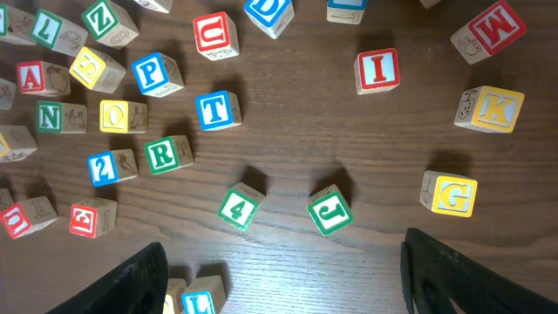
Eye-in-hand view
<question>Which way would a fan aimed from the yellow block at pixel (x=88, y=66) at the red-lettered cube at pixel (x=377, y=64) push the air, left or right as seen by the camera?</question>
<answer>right</answer>
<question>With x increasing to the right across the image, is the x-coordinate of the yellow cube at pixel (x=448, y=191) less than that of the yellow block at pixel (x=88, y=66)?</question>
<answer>no</answer>
